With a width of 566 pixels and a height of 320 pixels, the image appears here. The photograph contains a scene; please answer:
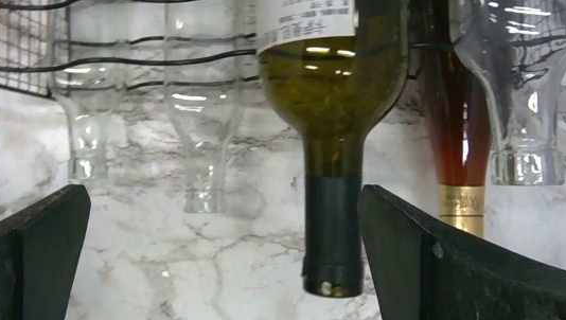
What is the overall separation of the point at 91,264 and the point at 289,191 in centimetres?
18.1

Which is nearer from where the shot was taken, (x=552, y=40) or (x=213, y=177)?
(x=552, y=40)

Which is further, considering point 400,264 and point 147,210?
point 147,210

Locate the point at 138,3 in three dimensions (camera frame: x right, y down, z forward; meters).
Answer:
(-0.125, -0.135, 0.380)

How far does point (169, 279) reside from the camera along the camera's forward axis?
0.380m

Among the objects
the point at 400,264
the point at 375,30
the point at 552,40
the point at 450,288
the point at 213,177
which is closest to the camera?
the point at 450,288

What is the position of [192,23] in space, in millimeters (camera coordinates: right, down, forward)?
(-77, -115, 378)

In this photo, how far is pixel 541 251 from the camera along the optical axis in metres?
0.367

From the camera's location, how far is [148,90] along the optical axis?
38.2cm

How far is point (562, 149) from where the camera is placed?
1.205 ft

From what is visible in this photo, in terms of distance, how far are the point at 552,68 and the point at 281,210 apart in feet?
0.709

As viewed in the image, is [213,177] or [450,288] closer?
[450,288]

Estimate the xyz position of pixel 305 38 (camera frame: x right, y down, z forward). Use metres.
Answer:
(0.009, -0.053, 0.199)

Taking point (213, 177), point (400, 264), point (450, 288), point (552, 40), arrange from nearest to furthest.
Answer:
point (450, 288), point (400, 264), point (552, 40), point (213, 177)

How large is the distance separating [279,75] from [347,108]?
35 mm

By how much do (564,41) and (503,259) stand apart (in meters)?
0.176

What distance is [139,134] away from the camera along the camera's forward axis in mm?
382

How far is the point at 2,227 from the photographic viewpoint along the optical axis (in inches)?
3.94

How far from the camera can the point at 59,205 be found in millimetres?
121

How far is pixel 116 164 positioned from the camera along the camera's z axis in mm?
383

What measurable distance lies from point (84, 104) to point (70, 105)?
1.3 centimetres

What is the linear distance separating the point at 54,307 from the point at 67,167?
0.297 metres

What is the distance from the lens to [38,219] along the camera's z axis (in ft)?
0.355
